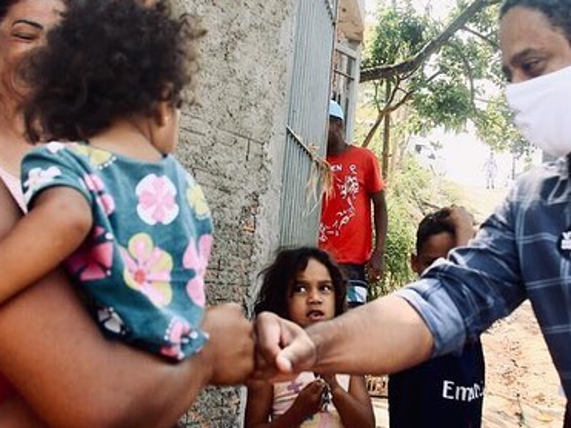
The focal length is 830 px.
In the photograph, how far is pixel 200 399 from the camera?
3.49 metres

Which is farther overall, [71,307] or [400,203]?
[400,203]

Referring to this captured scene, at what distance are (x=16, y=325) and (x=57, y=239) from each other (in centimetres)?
14

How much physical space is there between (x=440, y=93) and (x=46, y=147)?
41.1 feet

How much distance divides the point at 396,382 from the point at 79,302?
2.16 m

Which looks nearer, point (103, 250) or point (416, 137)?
point (103, 250)

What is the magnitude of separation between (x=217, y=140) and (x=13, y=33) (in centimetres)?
143

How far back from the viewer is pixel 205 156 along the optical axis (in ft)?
11.2

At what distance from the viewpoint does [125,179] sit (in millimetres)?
1403

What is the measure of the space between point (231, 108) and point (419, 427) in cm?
153

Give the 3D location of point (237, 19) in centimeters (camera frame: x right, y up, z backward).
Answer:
(-21, 84, -360)

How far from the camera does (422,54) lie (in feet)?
38.9

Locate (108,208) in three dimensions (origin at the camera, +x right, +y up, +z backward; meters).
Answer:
(-0.28, 0.01, -1.35)

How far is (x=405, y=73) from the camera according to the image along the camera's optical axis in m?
12.3

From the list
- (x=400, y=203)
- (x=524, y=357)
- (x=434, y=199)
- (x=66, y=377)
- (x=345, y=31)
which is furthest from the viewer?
(x=434, y=199)

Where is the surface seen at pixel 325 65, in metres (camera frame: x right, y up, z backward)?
(0.30, 1.13, -6.30)

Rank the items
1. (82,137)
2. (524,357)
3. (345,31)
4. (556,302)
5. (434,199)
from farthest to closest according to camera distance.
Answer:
(434,199) → (524,357) → (345,31) → (556,302) → (82,137)

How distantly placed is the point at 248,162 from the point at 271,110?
33 centimetres

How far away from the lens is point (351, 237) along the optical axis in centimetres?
618

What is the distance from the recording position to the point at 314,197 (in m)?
5.82

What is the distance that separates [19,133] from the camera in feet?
6.97

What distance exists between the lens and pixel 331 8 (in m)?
6.63

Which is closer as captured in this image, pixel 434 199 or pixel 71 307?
pixel 71 307
